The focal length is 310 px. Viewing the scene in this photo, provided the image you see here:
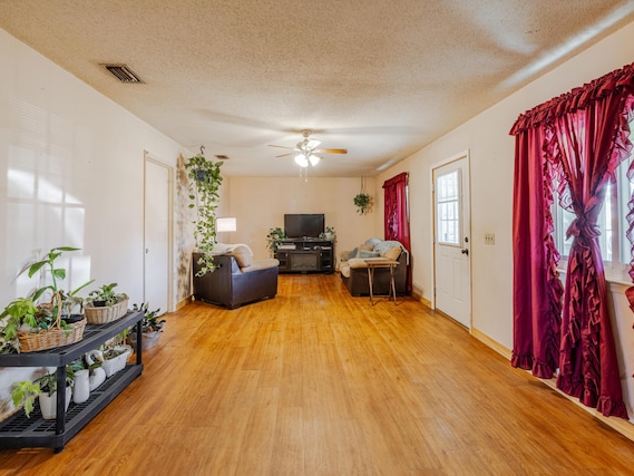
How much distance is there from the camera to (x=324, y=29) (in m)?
1.85

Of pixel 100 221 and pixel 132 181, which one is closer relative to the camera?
pixel 100 221

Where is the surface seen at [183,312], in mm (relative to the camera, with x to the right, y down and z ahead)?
(-1836, 1023, 4169)

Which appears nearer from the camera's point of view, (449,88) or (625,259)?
(625,259)

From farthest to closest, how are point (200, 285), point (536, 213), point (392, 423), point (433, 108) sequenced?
1. point (200, 285)
2. point (433, 108)
3. point (536, 213)
4. point (392, 423)

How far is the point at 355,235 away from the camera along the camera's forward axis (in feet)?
25.7

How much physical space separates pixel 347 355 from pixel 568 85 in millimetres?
2685

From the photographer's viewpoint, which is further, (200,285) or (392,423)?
(200,285)

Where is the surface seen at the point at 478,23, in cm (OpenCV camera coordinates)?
(94, -125, 183)

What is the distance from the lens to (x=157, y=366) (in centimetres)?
260

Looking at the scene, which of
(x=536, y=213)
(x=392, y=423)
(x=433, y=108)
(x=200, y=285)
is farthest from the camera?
(x=200, y=285)

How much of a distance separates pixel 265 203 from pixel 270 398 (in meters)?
5.94

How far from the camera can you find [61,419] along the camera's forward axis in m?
1.62

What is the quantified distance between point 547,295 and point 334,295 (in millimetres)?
3284

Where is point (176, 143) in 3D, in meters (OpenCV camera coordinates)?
(-1.98, -1.33, 4.28)

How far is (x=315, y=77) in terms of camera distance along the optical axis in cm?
243

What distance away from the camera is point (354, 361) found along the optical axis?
107 inches

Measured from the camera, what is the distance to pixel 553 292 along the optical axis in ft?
7.47

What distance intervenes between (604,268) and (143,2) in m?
3.09

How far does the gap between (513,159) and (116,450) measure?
11.5ft

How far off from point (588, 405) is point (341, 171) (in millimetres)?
5510

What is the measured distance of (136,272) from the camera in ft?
10.8

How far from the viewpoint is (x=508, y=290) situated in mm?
2860
